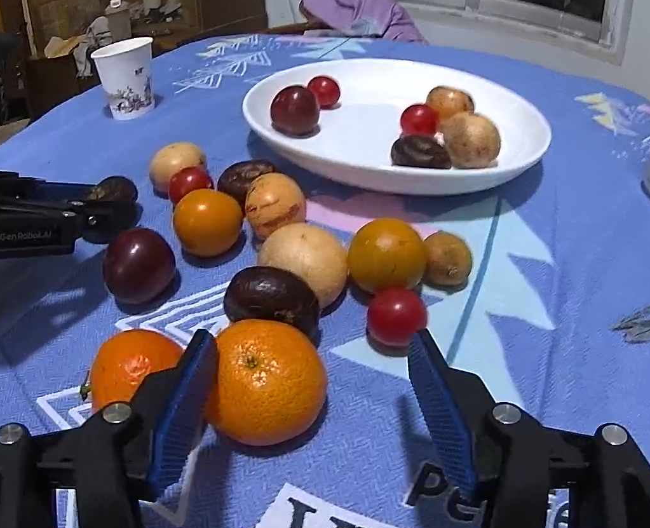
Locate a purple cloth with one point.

(360, 14)

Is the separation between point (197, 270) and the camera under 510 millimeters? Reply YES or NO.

YES

